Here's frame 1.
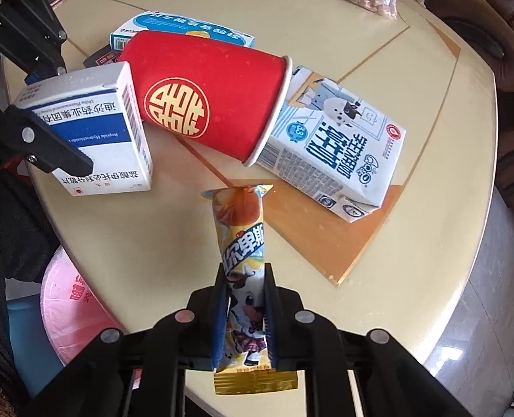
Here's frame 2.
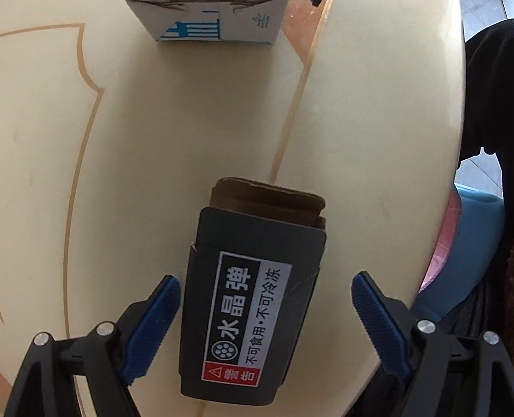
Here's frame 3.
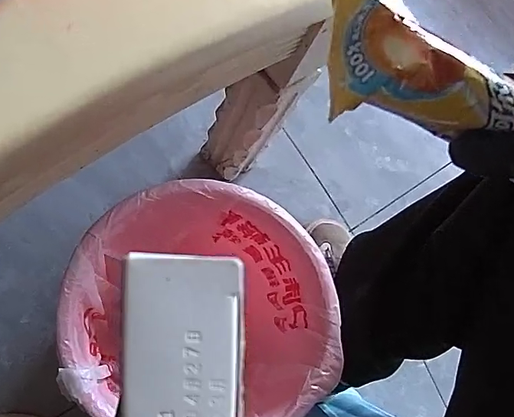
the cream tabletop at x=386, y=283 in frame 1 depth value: 14.9 centimeters
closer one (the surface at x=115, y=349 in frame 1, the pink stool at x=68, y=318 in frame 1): The surface at x=115, y=349 in frame 1
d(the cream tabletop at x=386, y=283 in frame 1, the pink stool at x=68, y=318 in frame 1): 50.9 centimeters
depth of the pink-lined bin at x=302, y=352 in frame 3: 45.5 centimeters
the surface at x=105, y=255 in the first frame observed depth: 13.8 centimeters
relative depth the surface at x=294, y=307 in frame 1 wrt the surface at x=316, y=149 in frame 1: -3.6 centimeters
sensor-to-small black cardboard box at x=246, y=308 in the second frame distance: 9.6 centimeters
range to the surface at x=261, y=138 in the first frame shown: 10.9 centimeters
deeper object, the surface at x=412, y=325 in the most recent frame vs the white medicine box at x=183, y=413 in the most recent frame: The surface at x=412, y=325 in the most recent frame
